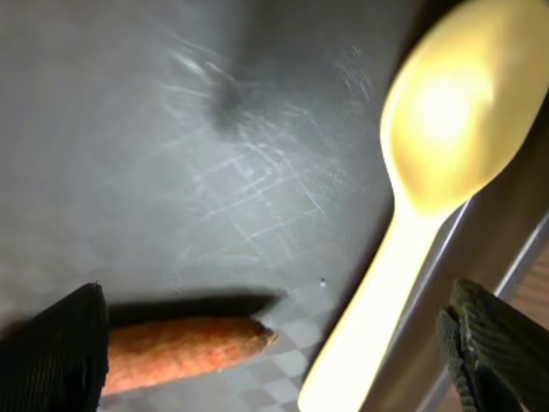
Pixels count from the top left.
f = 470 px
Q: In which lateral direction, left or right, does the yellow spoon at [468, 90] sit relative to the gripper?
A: The side of the gripper that the yellow spoon at [468, 90] is on is the right.
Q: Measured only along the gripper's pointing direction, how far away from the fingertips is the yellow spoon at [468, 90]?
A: Along the tool axis, the yellow spoon at [468, 90] sits beyond the tool tip by 30 mm.
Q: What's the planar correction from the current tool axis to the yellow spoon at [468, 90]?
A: The in-plane displacement from the gripper axis to the yellow spoon at [468, 90] amounts to 45 mm to the right and 40 mm up.
